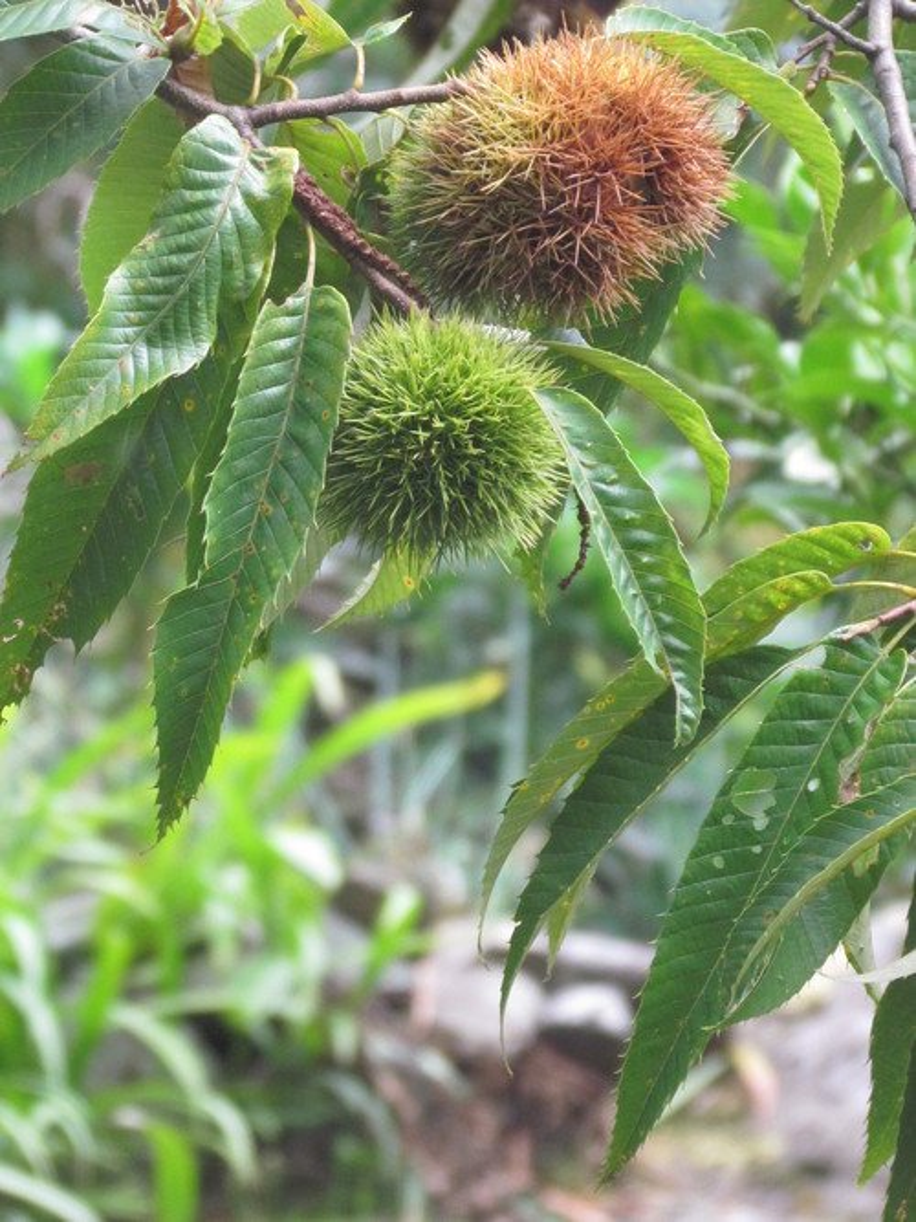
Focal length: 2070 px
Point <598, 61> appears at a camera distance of 0.52 m.
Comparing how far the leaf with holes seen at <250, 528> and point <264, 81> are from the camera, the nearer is the leaf with holes seen at <250, 528>.
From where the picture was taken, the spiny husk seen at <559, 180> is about 0.51 m away.
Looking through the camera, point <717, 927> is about 0.48 m away.
